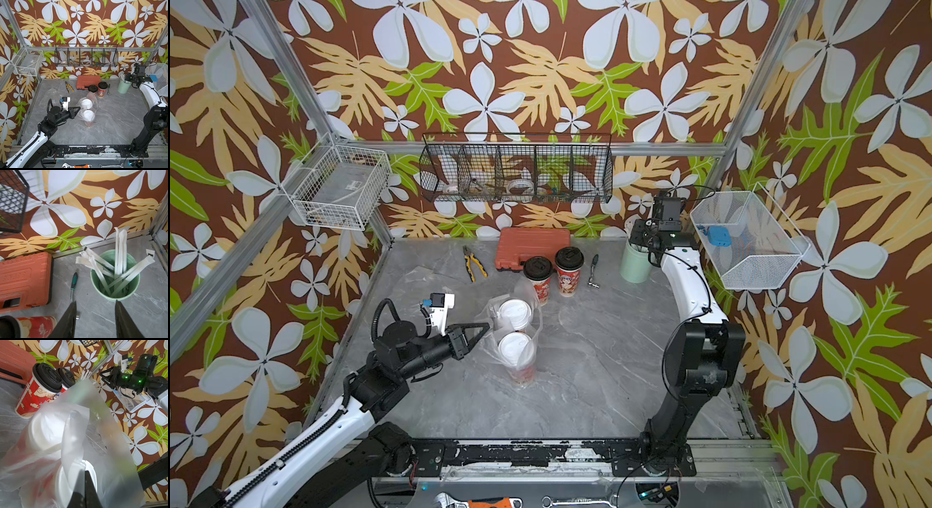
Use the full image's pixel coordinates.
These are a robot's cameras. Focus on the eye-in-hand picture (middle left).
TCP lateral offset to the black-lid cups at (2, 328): left 6.5in
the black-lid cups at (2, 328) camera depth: 6.7in
